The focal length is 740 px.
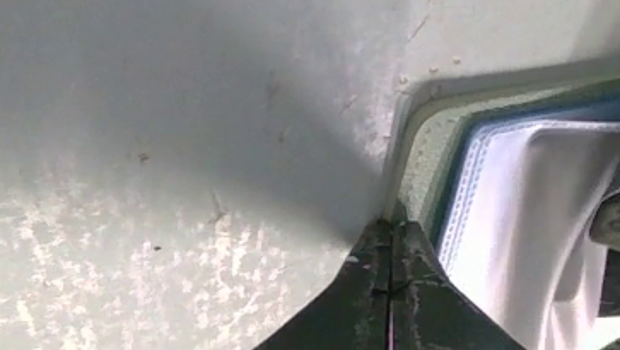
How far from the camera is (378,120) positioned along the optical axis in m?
0.129

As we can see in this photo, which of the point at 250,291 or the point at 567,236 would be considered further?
the point at 567,236

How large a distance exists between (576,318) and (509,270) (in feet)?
0.129

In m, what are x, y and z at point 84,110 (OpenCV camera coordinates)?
(-0.030, -0.009, 0.104)

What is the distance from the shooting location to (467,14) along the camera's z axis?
12.1cm

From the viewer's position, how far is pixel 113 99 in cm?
10.5

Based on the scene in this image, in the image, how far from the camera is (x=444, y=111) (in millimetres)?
135

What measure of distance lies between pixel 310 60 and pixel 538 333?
4.68 inches

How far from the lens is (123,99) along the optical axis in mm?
106

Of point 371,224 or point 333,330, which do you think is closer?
point 333,330

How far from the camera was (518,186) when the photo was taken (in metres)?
0.158

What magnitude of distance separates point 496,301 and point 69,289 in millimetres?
106

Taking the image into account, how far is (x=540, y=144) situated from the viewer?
0.153 meters

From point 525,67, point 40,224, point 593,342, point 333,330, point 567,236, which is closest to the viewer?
point 333,330

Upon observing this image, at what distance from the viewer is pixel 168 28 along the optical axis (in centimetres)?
10.1

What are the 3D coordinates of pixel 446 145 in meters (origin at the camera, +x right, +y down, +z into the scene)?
(0.027, -0.006, 0.141)

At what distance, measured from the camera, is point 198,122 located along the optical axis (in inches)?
4.47

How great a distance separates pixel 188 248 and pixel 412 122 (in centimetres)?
4.5

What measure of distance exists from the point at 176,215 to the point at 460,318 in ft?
0.173

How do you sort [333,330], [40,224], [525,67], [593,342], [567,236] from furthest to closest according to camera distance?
[593,342] > [567,236] > [525,67] > [40,224] > [333,330]

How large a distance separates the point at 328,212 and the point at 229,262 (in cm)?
2.0

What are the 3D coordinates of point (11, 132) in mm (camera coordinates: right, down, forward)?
(-39, -6, 103)
